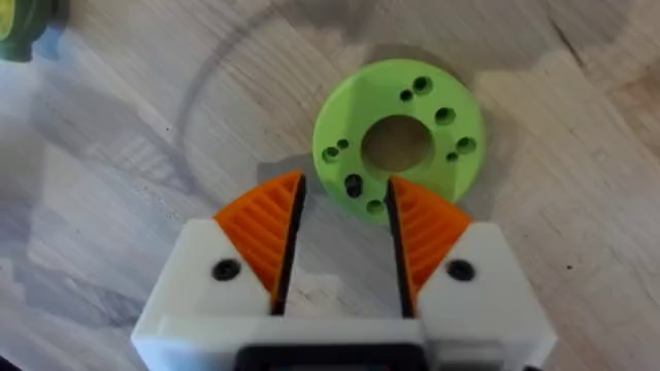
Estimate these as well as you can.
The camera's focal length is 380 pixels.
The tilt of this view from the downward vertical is 23°.
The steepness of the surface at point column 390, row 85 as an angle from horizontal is 4°.
